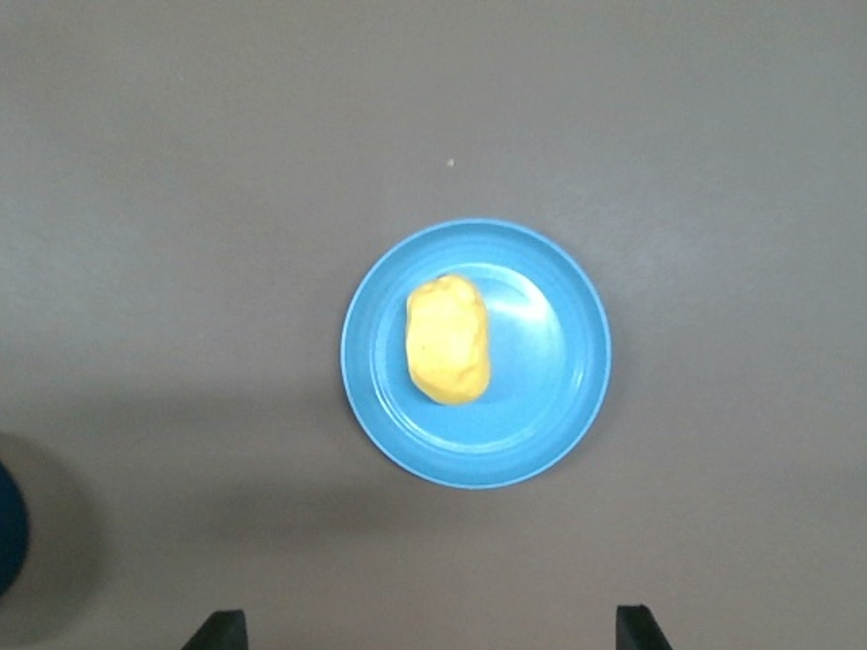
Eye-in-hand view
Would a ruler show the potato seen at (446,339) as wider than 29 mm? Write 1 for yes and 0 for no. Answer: 1
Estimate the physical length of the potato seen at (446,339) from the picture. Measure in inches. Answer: 3.6 in
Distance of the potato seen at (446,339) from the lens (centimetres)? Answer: 42.6 cm
